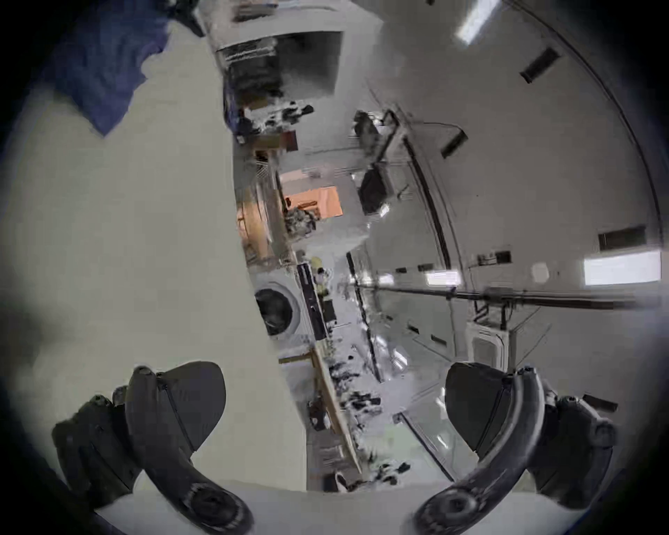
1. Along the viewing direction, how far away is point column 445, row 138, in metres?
That's 4.283 m.
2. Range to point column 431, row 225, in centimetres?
Depth: 628.5 cm.
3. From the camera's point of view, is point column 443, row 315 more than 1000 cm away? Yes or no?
no
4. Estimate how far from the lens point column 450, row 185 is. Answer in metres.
4.811 m, roughly.
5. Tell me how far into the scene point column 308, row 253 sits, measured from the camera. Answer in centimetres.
Point column 308, row 253 sits about 707.6 cm away.
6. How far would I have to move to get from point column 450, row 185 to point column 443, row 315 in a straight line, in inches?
I'd say 186.8 in.
